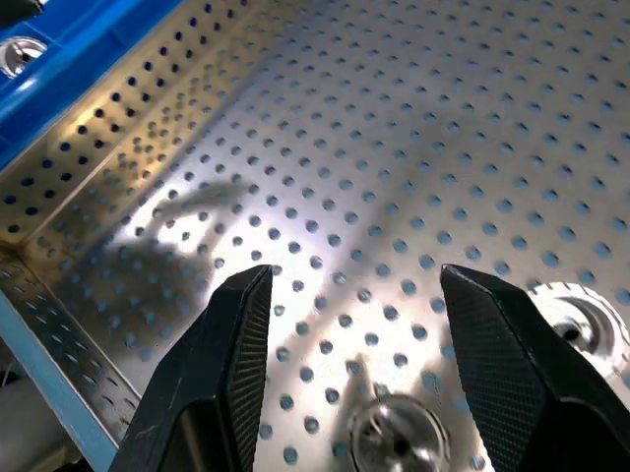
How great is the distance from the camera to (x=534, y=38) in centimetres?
23.1

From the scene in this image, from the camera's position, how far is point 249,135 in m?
0.248

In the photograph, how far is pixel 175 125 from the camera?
0.265 metres

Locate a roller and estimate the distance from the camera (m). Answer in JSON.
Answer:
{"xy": [399, 439], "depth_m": 0.156}

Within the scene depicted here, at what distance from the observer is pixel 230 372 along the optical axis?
6.4cm

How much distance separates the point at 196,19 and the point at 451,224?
222 mm

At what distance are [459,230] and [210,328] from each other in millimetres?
154

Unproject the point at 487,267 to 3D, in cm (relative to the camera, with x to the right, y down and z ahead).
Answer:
(8.3, 1.4, 18.3)

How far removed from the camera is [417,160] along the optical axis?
21.4 centimetres

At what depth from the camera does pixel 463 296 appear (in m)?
0.091

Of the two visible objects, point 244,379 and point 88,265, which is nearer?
point 244,379

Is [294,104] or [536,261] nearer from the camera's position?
[536,261]

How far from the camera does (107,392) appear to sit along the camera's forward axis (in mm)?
184

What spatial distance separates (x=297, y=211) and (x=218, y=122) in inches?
3.62

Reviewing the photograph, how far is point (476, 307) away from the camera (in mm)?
83

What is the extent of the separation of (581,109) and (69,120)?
0.961 ft

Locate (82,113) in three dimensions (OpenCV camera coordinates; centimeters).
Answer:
(-14.3, -7.8, 24.1)
